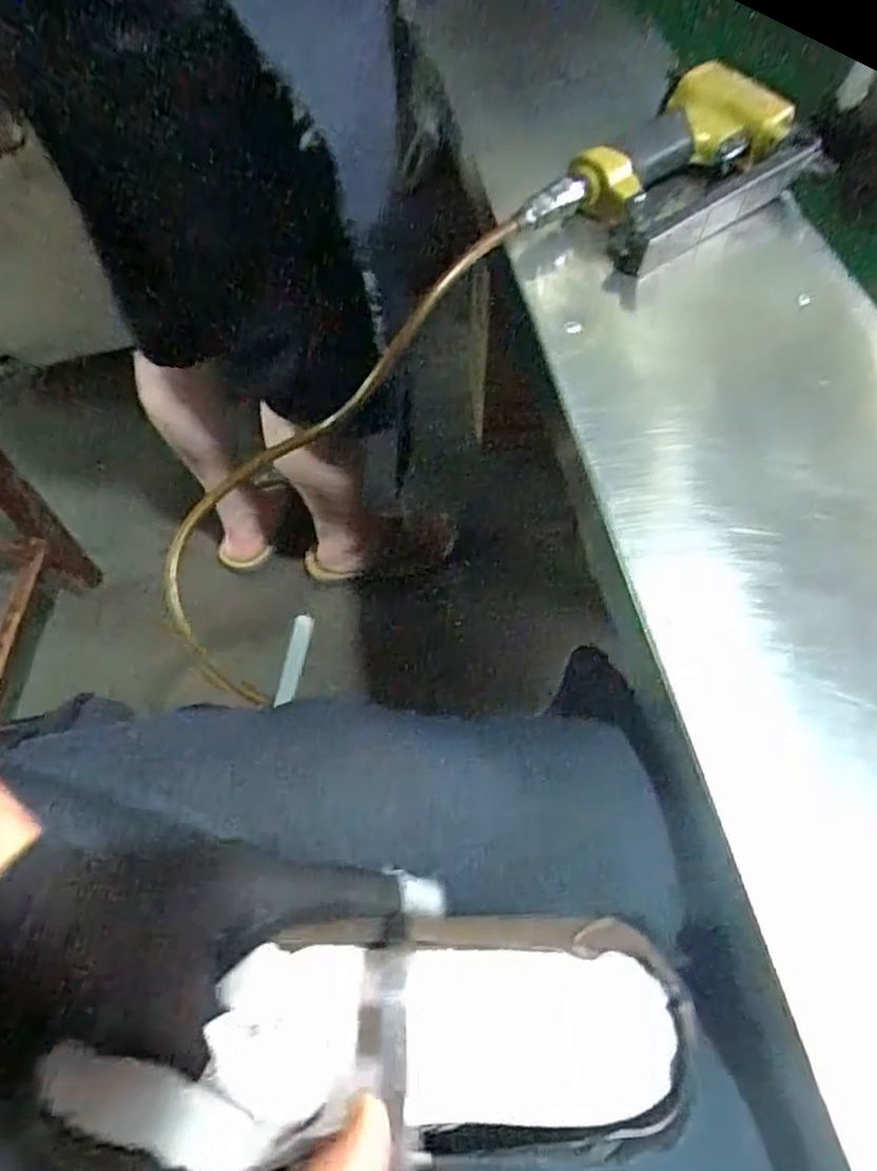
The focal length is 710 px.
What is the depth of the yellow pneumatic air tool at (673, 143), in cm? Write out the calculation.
Opposite edges: (513, 218), (794, 106)
Physical span across the line of sight ≈ 22.8 cm
Apparent span = √((794 - 513)² + (218 - 106)²) = 302 px
Distance from the camera = focal length × physical span / apparent span = 710 × 22.8 / 302 = 53.6 cm
